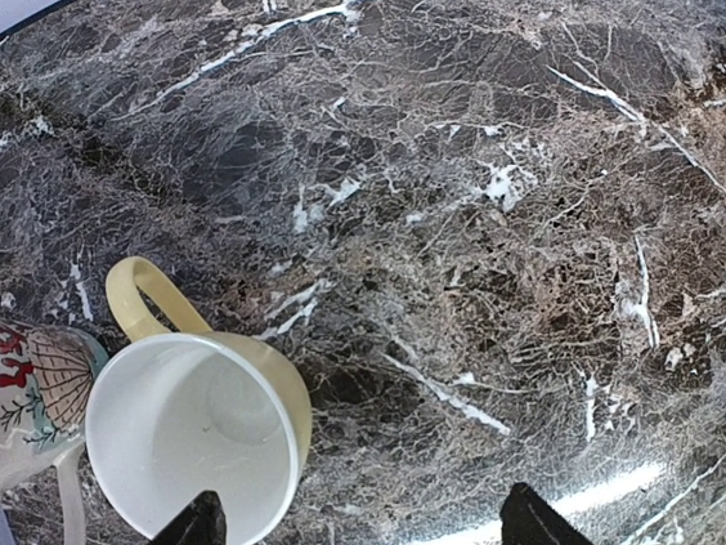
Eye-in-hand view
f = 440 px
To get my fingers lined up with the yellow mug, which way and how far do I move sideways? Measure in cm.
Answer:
8.7 to the left
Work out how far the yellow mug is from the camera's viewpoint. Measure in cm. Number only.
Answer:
22.1
